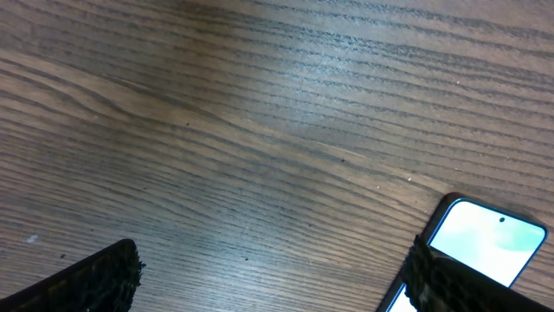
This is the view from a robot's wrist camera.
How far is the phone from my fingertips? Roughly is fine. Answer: It measures 16 cm.
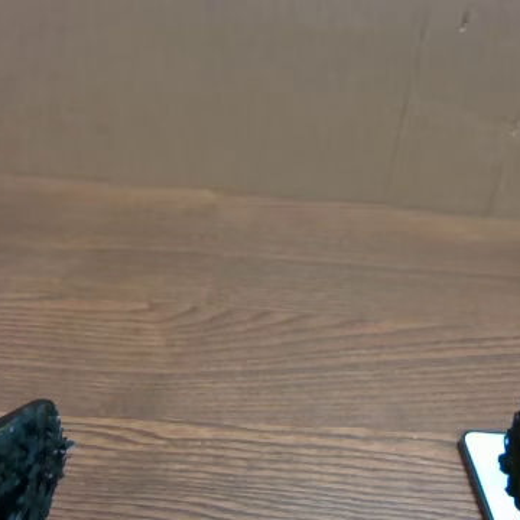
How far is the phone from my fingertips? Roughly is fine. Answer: It measures 25 cm.
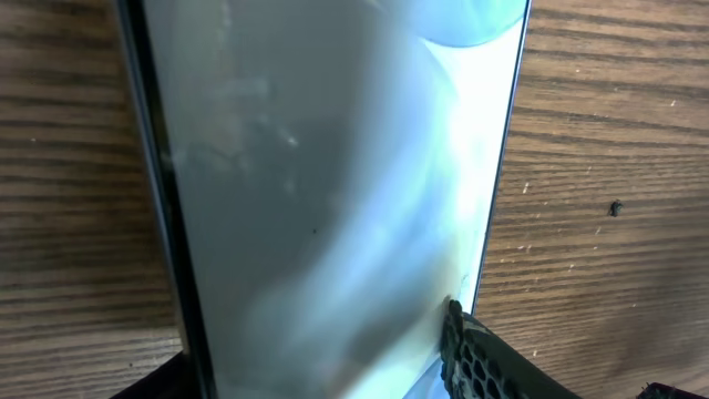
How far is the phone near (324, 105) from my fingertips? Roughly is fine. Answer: It measures 6 cm.
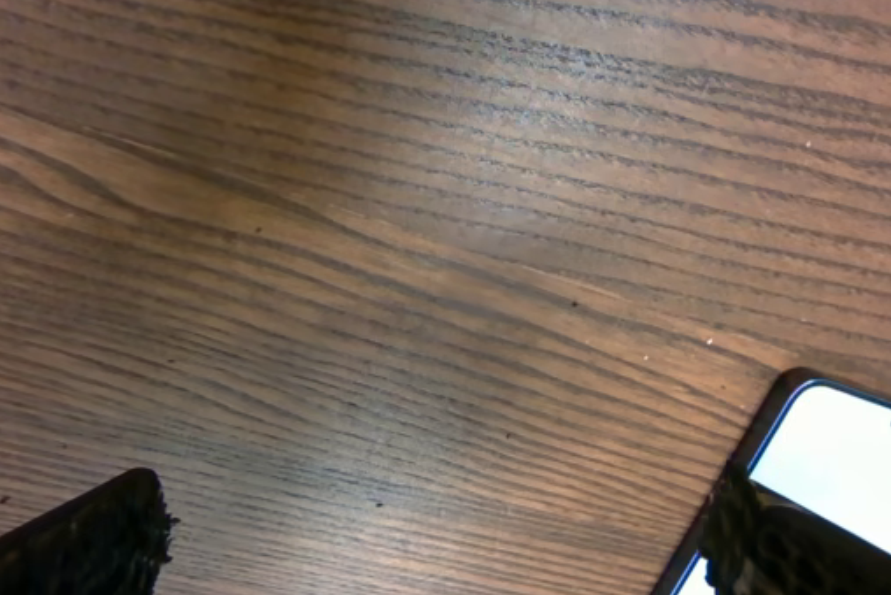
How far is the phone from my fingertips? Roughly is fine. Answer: It measures 15 cm.
